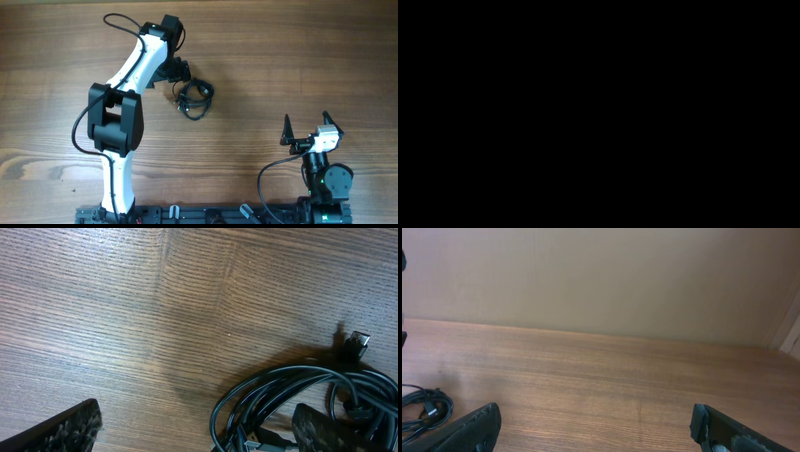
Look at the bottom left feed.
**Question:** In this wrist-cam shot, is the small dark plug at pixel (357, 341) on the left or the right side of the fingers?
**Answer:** Right, judging by the image.

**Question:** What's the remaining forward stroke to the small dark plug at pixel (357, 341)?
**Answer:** Around 4 cm to go.

